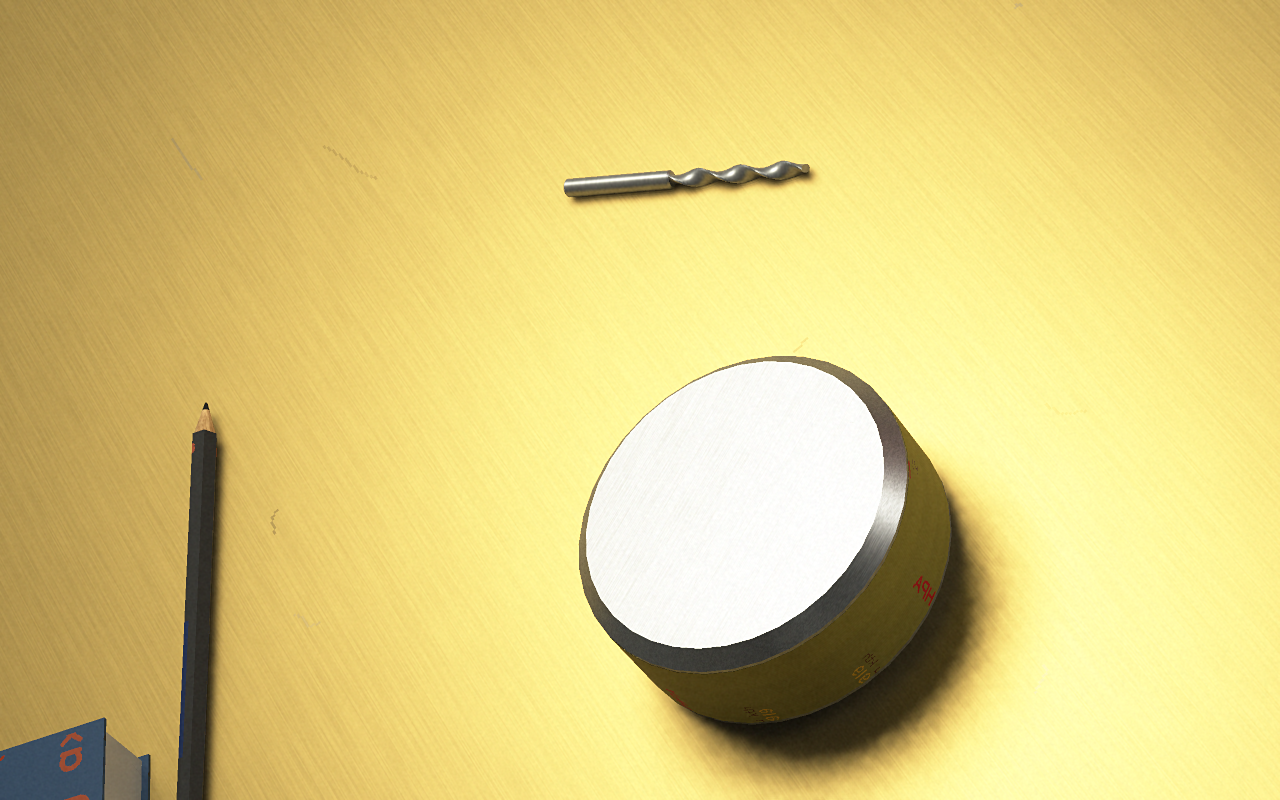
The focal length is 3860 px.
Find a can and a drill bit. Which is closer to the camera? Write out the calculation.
Can: at (765, 540), depth ≈ 89.3 cm
Drill bit: at (672, 179), depth ≈ 100.8 cm
Compare the depths: 89.3 < 100.8
Closer to the camera: can
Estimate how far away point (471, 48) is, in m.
1.075
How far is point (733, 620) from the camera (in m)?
0.885
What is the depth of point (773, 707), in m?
0.897
